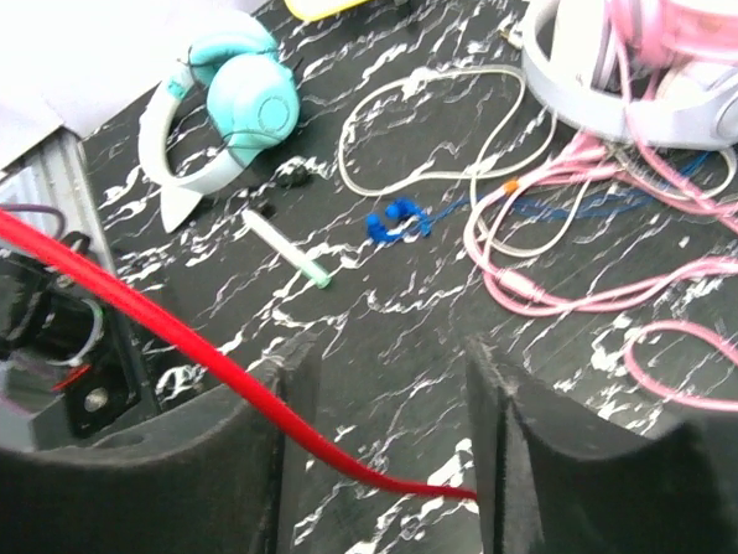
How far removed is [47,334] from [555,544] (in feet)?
1.698

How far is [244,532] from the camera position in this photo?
0.285 ft

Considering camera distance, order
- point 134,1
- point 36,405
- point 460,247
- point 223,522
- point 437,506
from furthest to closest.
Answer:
1. point 134,1
2. point 36,405
3. point 460,247
4. point 437,506
5. point 223,522

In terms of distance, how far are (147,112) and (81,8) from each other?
5.35 inches

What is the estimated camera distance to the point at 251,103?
0.494 metres

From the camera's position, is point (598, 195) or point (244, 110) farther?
point (244, 110)

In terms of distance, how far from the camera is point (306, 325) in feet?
1.492

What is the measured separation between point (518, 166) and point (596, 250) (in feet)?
0.319

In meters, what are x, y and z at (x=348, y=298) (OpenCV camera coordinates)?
(-0.016, 0.018, 0.450)

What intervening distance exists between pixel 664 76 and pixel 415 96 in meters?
0.226

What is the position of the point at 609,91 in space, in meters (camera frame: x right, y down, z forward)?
(0.183, -0.141, 0.391)

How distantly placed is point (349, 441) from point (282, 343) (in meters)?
0.105

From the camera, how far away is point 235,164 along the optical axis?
522mm

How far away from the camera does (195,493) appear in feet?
0.223

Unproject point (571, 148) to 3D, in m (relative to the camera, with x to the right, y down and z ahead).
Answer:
(0.160, -0.102, 0.411)

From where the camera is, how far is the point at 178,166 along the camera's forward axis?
1.965 ft

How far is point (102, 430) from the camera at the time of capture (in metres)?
0.495

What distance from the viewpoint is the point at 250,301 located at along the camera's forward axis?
19.22 inches

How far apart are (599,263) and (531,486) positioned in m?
0.343

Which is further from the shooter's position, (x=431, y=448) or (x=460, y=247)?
(x=460, y=247)

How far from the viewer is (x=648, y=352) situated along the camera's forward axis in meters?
0.342

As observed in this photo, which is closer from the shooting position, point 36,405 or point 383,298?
point 383,298

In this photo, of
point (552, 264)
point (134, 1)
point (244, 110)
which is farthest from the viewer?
point (134, 1)
